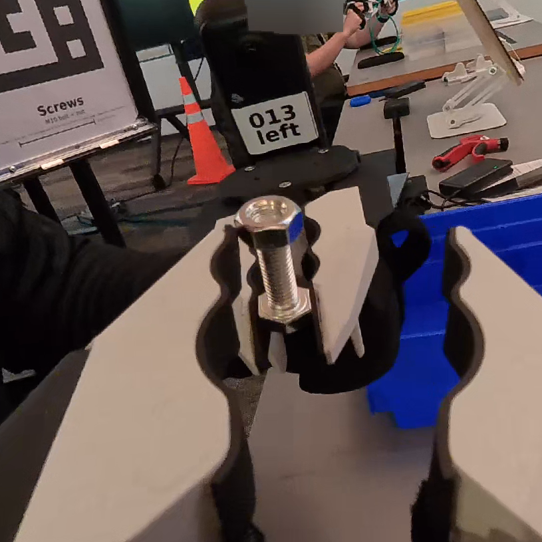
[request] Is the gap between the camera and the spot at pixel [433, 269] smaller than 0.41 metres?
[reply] No
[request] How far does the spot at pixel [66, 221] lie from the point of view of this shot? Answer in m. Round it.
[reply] 3.89 metres
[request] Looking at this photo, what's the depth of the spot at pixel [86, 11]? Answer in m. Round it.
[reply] 0.72 metres
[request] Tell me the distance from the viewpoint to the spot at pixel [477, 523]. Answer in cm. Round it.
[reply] 7 centimetres
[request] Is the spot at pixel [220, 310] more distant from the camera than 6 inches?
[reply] No
